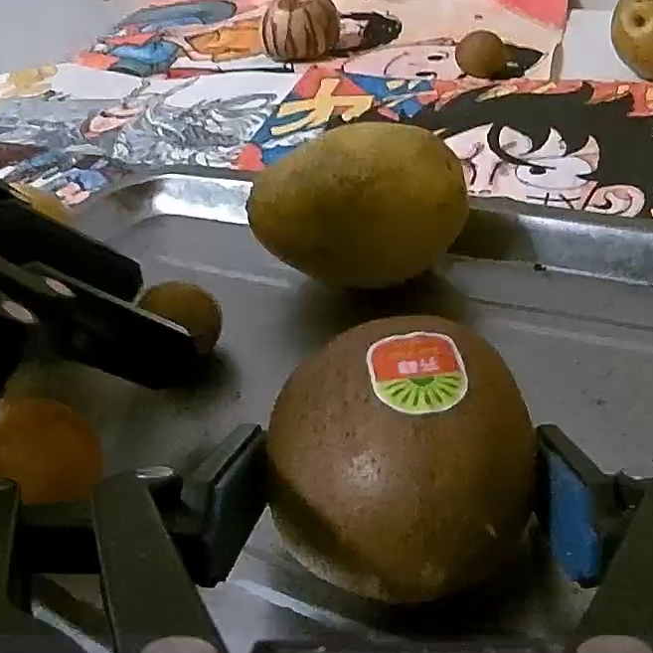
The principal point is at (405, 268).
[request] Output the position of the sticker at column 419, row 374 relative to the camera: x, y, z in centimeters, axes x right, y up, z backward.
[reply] (0.3, -1.8, -12.4)
